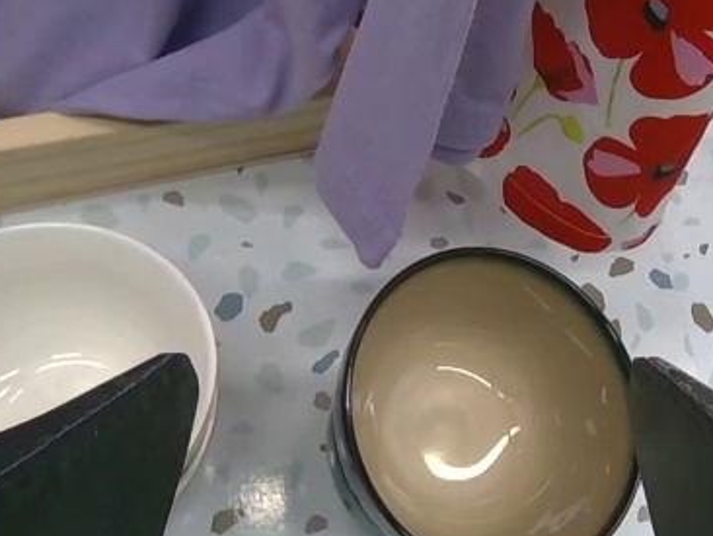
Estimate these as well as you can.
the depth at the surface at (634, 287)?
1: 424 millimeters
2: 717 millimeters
1: 424 millimeters
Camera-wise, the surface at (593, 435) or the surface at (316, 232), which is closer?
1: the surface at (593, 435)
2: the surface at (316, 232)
1: the surface at (593, 435)
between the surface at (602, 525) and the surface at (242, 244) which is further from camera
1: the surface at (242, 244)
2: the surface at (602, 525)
1: the surface at (242, 244)
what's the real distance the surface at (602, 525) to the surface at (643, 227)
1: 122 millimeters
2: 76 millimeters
1: 122 millimeters
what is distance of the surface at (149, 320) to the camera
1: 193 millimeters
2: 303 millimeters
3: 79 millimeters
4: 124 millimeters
2: 303 millimeters
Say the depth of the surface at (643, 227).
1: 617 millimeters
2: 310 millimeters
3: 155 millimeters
2: 310 millimeters
